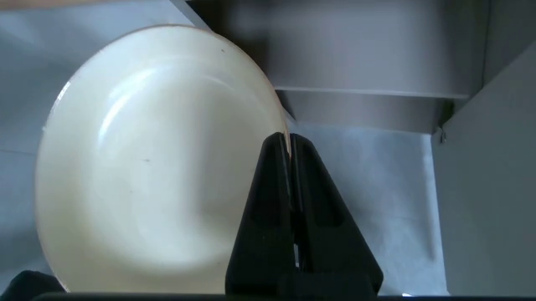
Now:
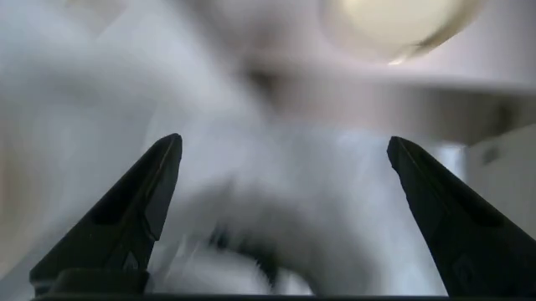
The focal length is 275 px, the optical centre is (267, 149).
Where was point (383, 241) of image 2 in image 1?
[379, 211]
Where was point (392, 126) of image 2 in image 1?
[377, 123]
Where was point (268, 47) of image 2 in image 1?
[282, 78]
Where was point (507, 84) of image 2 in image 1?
[423, 95]
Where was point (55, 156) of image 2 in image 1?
hidden
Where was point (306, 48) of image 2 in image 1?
[306, 78]
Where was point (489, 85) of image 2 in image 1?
[414, 96]
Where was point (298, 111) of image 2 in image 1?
[307, 116]
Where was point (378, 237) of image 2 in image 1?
[376, 208]
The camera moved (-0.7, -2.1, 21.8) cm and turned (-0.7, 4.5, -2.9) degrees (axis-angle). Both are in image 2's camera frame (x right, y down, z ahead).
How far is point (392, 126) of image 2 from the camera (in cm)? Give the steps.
Same point in image 1: (377, 123)
Lens distortion: small
Corrected for the turn = (377, 123) rotated by (0.7, -4.5, 2.9) degrees = (354, 125)
Disparity in x = 354 - 392 = -38 px
Pixels from centre = 354 - 267 = 87 px
Depth = (focal length × move right - pixels from centre × move ahead) / disparity = (275 × (-0.7) - 87 × 21.8) / (-38) = (-192.5 - 1896.6) / (-38) = -2089.1 / (-38) = 55.0 cm
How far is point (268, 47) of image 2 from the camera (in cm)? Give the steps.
Same point in image 1: (282, 78)
Lens distortion: small
Corrected for the turn = (282, 78) rotated by (0.7, -4.5, 2.9) degrees = (264, 75)
Disparity in y = 75 - 47 = 28 px
Pixels from centre = 75 - 149 = -74 px
Depth = (focal length × move down - pixels from centre × move ahead) / disparity = (275 × (-2.1) - (-74) × 21.8) / 28 = (-577.5 - (-1613.2)) / 28 = 1035.7 / 28 = 37.0 cm
